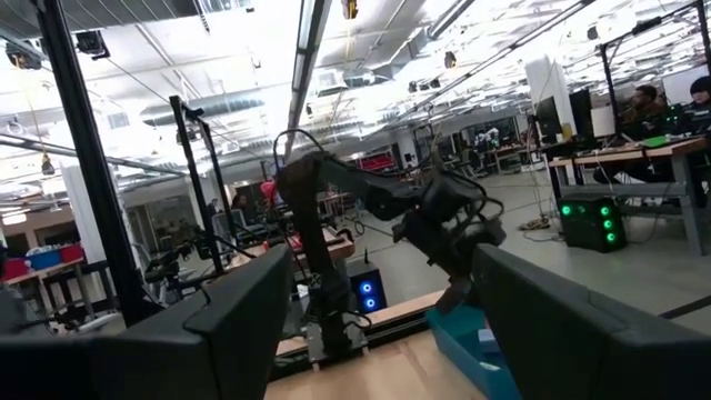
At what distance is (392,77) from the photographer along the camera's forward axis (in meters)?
5.599

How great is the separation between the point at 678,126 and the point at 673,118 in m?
0.068

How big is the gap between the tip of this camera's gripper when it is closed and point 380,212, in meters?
0.500

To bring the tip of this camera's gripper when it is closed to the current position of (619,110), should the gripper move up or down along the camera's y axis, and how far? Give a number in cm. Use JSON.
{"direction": "up", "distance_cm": 75.6}

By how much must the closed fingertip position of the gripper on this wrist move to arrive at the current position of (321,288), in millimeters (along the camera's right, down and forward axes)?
(-78, 169, 639)

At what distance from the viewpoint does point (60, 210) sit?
4.854m

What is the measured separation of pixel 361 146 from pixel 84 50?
11.900 feet

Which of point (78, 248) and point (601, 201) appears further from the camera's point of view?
point (78, 248)

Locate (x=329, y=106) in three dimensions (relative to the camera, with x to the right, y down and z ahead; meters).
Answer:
(-0.386, -1.436, 5.660)

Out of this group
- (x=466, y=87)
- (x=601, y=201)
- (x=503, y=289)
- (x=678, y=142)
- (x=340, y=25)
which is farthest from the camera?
(x=466, y=87)

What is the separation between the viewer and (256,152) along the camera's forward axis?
5471mm

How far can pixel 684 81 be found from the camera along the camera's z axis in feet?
9.750

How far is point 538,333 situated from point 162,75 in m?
5.142

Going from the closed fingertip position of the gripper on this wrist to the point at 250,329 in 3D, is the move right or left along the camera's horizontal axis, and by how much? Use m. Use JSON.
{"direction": "left", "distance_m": 0.032}

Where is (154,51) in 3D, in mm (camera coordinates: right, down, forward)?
(-2137, -1569, 3851)

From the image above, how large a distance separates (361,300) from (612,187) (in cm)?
237.4

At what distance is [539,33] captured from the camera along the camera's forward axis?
487.0cm

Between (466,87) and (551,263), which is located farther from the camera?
(466,87)

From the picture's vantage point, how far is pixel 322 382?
2.255 ft

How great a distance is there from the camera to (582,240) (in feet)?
10.784

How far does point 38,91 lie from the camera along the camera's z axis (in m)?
3.788

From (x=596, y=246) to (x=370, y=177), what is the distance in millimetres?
3327

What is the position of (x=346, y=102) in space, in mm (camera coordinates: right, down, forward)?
(-125, -1493, 5678)

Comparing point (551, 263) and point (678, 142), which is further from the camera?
point (551, 263)

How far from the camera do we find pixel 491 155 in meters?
5.728

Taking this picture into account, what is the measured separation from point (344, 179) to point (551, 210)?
452.9 cm

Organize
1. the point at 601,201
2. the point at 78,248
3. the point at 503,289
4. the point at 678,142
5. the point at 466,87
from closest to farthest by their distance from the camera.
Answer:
1. the point at 503,289
2. the point at 678,142
3. the point at 601,201
4. the point at 78,248
5. the point at 466,87
